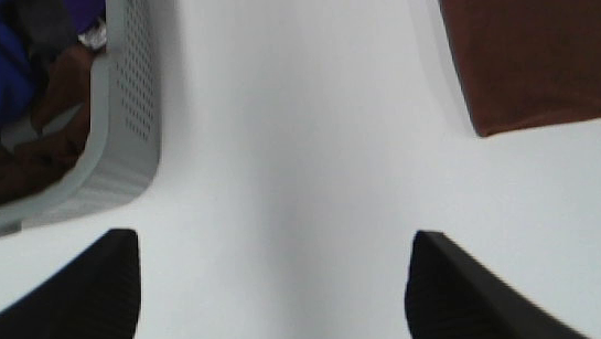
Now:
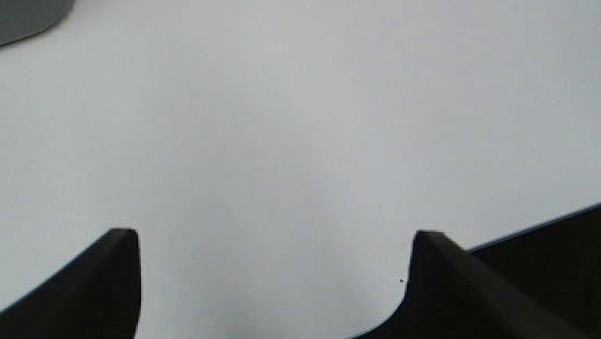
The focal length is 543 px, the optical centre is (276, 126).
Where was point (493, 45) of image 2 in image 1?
[540, 270]
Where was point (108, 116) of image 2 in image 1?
[184, 301]
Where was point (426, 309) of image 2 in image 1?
on the gripper
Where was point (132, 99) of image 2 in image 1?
[205, 286]
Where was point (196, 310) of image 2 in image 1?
out of view
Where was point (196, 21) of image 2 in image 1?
[267, 206]
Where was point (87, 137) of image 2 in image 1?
[165, 320]
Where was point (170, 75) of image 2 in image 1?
[239, 264]
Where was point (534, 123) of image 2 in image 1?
out of view
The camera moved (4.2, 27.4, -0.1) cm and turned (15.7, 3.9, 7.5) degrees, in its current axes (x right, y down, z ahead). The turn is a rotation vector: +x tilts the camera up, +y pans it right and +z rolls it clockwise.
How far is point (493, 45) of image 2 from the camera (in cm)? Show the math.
In image 1: (540, 270)
Lens distortion: small
Without the rotation = (540, 270) rotated by (-15.7, -3.9, -7.5) degrees = (549, 399)
Parallax in y = 399 - 45 = 354 px
Pixels from centre = 399 - 126 = 273 px
Depth = (focal length * move down - pixels from centre * move ahead) / parallax = (543 * 27.4 - 273 * (-0.1)) / 354 = (14878.2 - (-27.3)) / 354 = 14905.5 / 354 = 42.1 cm
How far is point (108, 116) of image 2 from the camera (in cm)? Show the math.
In image 1: (184, 301)
Lens distortion: small
Without the rotation = (184, 301) rotated by (-15.7, -3.9, -7.5) degrees = (167, 506)
Parallax in y = 506 - 116 = 390 px
Pixels from centre = 506 - 126 = 380 px
Depth = (focal length * move down - pixels from centre * move ahead) / parallax = (543 * 27.4 - 380 * (-0.1)) / 390 = (14878.2 - (-38)) / 390 = 14916.2 / 390 = 38.2 cm
